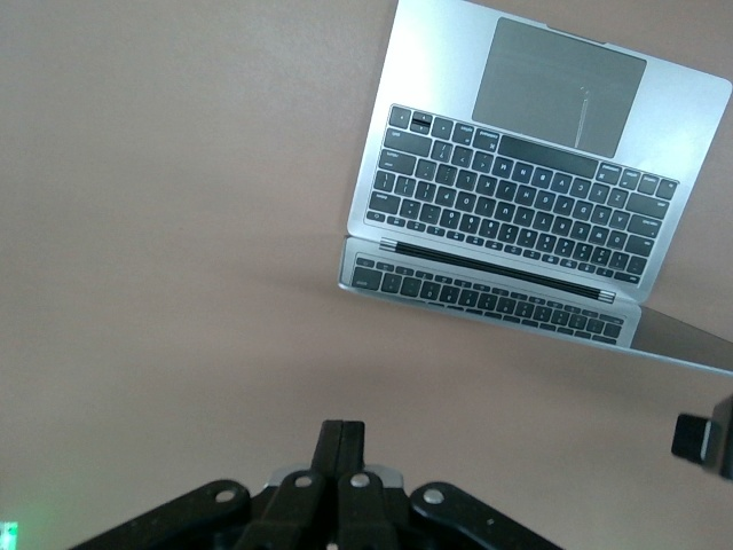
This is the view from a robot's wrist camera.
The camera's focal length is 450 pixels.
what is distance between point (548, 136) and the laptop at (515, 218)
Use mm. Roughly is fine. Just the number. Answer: 75
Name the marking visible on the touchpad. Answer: Thin, pale streaks of reflected light
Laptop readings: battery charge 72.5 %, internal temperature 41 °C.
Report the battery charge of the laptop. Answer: The laptop's battery charge is 72.5 %.
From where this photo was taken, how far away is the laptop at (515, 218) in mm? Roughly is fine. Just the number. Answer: 407
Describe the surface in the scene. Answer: It is a plain, smooth, beige-brown surface.
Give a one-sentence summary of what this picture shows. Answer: An open silver laptop with black keys sits on a beige-brown surface, with a black gripper visible at the bottom edge.
